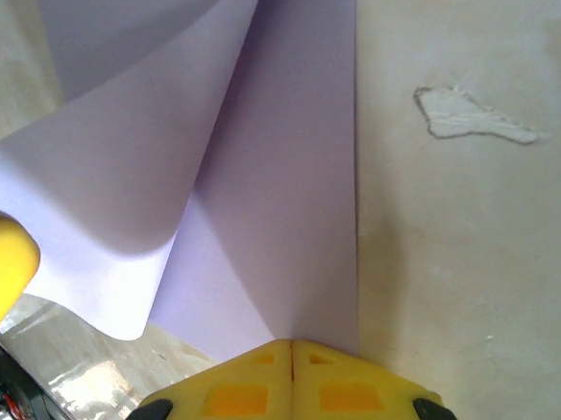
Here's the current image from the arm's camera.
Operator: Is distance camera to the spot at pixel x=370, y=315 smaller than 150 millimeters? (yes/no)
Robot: yes
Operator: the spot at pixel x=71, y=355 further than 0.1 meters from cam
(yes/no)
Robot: yes
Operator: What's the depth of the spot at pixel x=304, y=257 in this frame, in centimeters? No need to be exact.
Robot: 8 centimeters
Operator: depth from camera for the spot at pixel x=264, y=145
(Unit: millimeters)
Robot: 78 millimeters
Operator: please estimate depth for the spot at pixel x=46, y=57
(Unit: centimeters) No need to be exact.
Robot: 12 centimeters
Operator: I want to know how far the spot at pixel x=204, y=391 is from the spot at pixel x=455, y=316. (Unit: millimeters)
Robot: 46 millimeters
